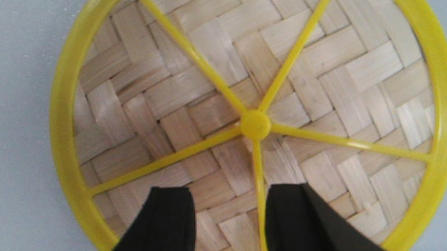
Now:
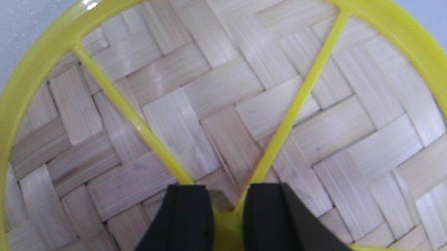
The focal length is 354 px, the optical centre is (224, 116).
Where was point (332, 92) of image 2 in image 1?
[334, 22]
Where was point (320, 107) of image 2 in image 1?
[325, 33]
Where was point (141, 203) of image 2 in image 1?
[187, 105]
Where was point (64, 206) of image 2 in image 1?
[125, 110]
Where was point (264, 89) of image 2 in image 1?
[282, 18]
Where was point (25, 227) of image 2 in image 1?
[92, 129]
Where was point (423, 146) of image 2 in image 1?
[403, 66]
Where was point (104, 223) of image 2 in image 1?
[158, 121]
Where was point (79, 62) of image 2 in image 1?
[136, 0]
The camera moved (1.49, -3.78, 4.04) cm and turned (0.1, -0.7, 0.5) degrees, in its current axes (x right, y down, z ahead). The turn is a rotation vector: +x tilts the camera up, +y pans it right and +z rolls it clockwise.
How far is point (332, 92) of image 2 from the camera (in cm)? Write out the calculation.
Same point in image 1: (334, 22)
Lens distortion: small
Corrected for the turn = (334, 22) rotated by (-0.1, 0.7, -0.5) degrees = (338, 21)
Parallax in y = 21 - 92 = -71 px
Pixels from centre = 21 - 116 = -95 px
Depth = (focal length · move down - pixels from centre · move ahead) / parallax = (354 · (-3.78) - (-95) · 4.04) / (-71) = (-1338.12 - (-383.8)) / (-71) = -954.32 / (-71) = 13.4 cm
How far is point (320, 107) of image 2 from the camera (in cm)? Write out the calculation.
Same point in image 1: (325, 33)
Lens distortion: small
Corrected for the turn = (325, 33) rotated by (-0.1, 0.7, -0.5) degrees = (329, 32)
Parallax in y = 32 - 107 = -75 px
Pixels from centre = 32 - 116 = -84 px
Depth = (focal length · move down - pixels from centre · move ahead) / parallax = (354 · (-3.78) - (-84) · 4.04) / (-75) = (-1338.12 - (-339.36)) / (-75) = -998.76 / (-75) = 13.3 cm
